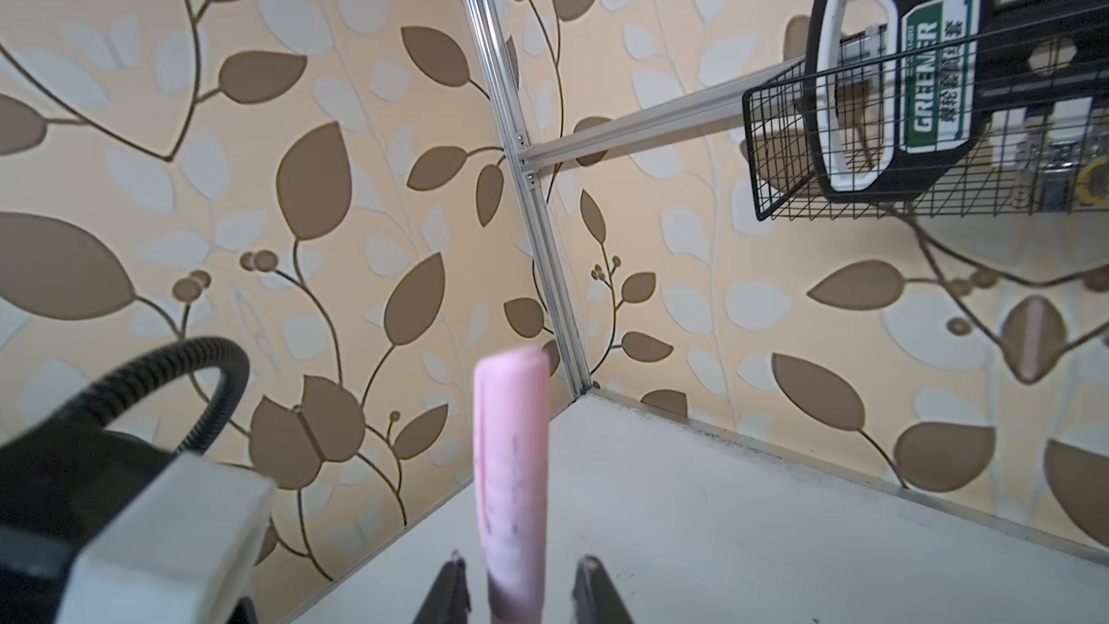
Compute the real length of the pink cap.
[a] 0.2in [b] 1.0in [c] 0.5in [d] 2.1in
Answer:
d
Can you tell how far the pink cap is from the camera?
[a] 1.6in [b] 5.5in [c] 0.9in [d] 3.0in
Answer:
d
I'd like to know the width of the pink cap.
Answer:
0.5in.
